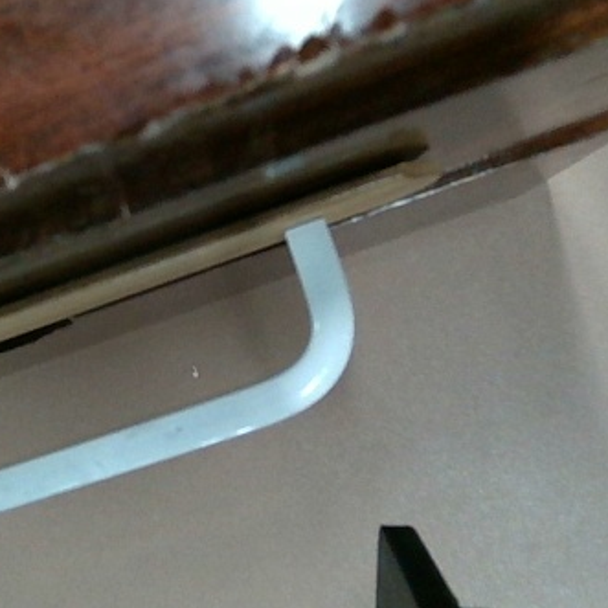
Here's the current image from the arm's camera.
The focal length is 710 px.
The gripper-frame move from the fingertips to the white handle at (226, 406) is 1.3 centimeters right, 4.7 centimeters up and 4.0 centimeters back.
